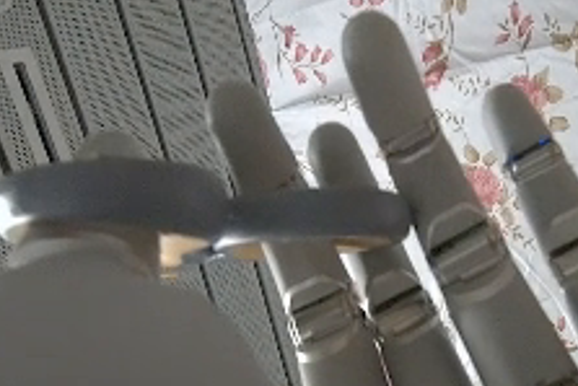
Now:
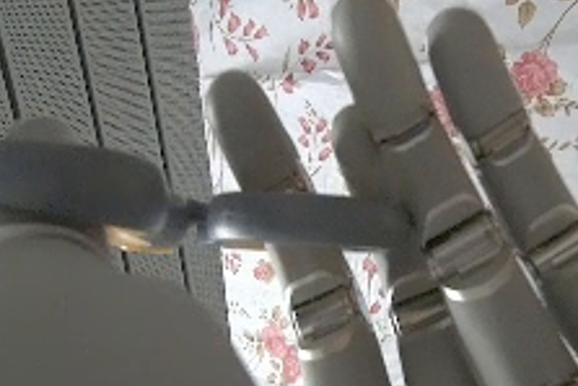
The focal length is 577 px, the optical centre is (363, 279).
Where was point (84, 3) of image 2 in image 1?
[148, 59]
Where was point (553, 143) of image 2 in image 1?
out of view
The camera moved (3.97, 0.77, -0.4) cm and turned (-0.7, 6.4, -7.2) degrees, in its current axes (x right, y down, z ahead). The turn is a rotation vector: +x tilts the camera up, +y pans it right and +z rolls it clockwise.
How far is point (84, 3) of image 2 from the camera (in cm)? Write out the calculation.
Match in image 1: (148, 59)
Lens distortion: small, but non-square pixels can throw off triangulation
Depth by eye ~ 141.3 cm
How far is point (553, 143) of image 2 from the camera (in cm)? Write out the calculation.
Match in image 1: out of view, so can't triangulate
Depth by eye ~ 63.7 cm
